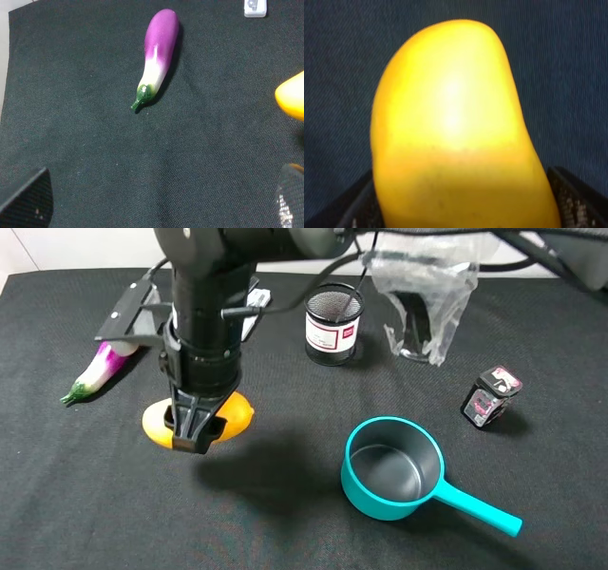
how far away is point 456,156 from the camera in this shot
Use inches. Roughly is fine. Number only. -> 3
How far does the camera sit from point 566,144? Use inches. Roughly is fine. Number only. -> 8
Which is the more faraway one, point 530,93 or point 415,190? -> point 530,93
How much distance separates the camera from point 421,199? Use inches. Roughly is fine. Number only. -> 3
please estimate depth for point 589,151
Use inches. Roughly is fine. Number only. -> 8
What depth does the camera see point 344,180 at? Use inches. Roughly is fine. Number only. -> 8
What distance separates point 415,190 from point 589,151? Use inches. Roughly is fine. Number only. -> 6
